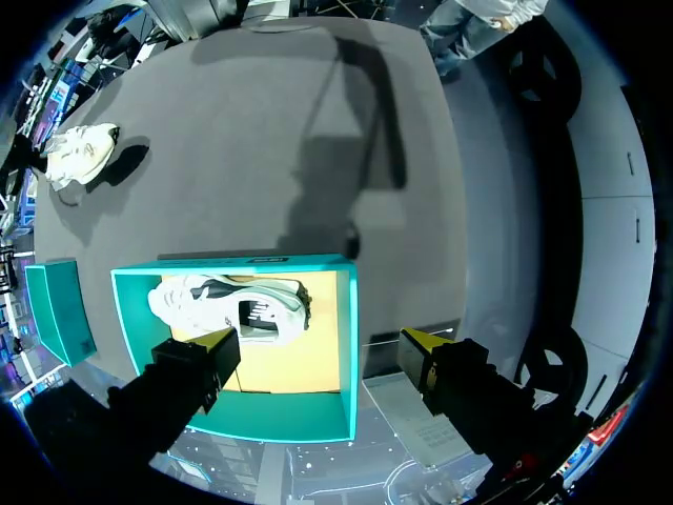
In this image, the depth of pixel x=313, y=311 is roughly 386 mm.
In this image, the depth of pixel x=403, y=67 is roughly 362 mm.
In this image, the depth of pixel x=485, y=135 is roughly 392 mm.
